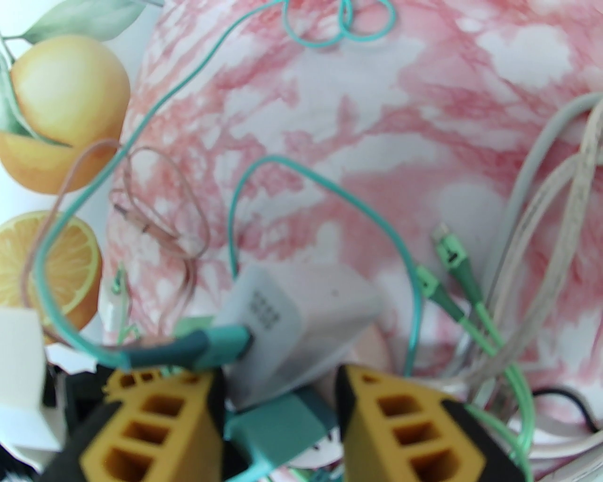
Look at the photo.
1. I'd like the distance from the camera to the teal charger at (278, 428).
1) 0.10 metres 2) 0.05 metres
1
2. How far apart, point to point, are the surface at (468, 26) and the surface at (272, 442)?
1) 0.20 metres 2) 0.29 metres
1
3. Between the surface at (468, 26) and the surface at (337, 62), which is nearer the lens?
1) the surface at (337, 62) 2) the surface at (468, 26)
2
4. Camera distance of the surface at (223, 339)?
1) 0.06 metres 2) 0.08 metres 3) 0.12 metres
2
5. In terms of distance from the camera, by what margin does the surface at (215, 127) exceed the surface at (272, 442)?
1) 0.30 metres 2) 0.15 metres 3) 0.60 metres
2
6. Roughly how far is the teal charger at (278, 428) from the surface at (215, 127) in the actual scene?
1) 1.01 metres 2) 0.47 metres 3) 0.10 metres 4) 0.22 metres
4
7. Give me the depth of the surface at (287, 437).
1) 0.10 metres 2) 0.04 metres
1
